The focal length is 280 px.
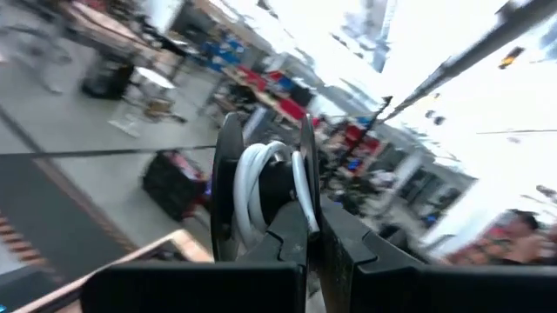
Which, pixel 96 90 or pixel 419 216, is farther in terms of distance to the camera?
pixel 419 216

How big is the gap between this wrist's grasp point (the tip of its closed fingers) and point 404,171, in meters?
5.300

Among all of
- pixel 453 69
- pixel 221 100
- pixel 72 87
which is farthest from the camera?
pixel 221 100

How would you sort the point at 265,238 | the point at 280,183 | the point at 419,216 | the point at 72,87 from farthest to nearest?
the point at 419,216 → the point at 72,87 → the point at 280,183 → the point at 265,238

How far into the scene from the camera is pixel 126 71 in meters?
3.776

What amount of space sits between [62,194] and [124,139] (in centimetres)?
133.5

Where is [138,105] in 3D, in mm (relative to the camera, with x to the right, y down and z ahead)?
(-1992, -749, 3942)

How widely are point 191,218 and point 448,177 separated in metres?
4.244

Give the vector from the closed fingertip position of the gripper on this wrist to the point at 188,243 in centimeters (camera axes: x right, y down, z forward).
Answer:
(-33.7, 28.4, 88.9)

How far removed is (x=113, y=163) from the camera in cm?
266.8

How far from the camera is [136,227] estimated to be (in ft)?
6.980

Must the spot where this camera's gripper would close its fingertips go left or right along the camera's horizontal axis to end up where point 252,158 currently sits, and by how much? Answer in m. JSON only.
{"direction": "left", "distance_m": 0.021}

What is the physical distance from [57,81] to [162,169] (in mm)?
2120

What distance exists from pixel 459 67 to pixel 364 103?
2.466 metres

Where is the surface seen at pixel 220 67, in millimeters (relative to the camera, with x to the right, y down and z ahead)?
(-1155, -1770, 5438)

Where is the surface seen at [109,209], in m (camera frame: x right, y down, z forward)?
(-1.294, 0.388, 2.112)

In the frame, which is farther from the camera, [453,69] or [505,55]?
[505,55]

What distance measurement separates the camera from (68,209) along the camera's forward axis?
6.168 feet

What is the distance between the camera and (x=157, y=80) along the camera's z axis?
3374 mm

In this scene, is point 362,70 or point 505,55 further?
point 362,70

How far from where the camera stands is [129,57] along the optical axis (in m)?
3.758

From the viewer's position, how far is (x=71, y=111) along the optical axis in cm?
300.3

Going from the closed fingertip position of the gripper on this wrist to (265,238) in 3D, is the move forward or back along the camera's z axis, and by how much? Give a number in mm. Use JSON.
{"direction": "back", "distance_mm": 40}

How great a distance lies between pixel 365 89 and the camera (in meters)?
4.974

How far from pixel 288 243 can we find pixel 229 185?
0.046m

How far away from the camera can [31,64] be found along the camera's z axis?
3.278 m

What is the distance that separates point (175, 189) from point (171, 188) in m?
0.049
